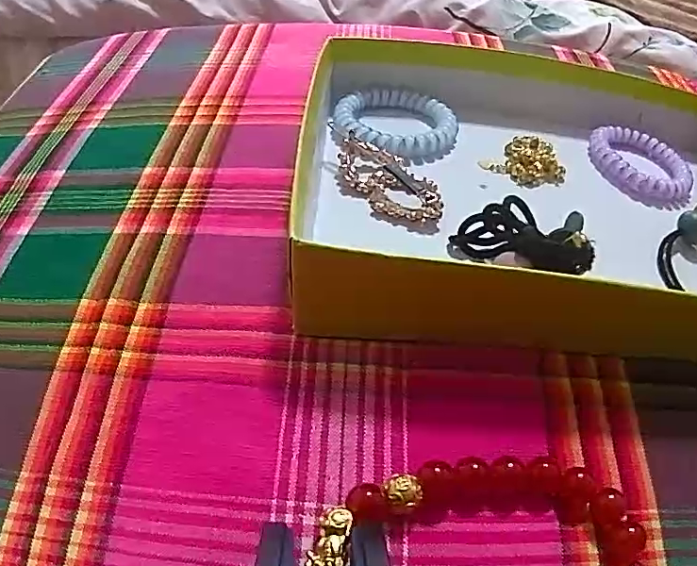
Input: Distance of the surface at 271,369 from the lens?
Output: Depth: 15.7 cm.
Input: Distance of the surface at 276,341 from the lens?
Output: Depth: 16.4 cm.
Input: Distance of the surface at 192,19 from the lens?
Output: Depth: 57.0 cm.
